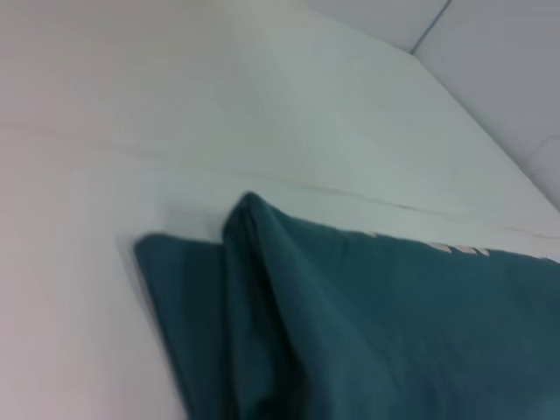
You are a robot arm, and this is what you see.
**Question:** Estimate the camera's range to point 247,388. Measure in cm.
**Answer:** It's 27.5 centimetres away.

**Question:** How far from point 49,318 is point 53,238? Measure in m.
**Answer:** It comes to 0.056 metres.

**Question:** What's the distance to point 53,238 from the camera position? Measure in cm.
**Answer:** Estimated at 30.7 centimetres.

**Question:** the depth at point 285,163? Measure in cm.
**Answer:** 52.2 centimetres from the camera.

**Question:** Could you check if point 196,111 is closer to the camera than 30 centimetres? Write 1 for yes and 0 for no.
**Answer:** 0

